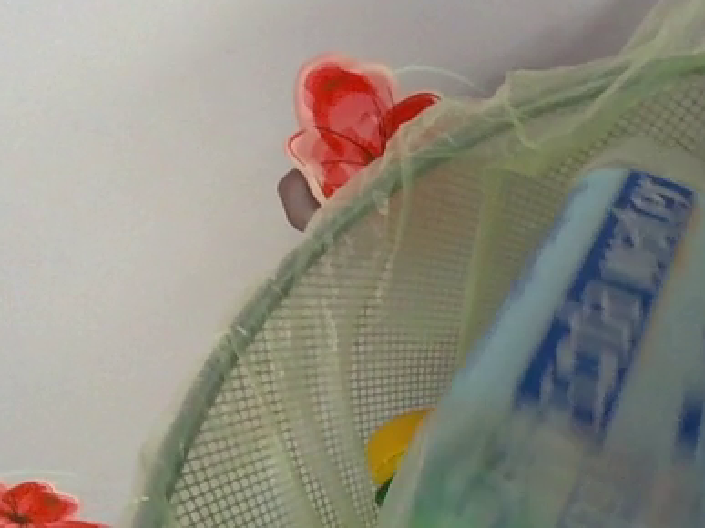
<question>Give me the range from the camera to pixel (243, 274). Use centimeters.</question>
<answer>Roughly 35.8 cm</answer>
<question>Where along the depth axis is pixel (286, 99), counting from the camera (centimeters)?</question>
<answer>Roughly 29.9 cm</answer>
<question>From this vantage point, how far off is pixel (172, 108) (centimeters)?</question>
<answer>Roughly 29.4 cm</answer>
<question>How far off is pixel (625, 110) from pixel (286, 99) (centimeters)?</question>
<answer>Roughly 14.7 cm</answer>
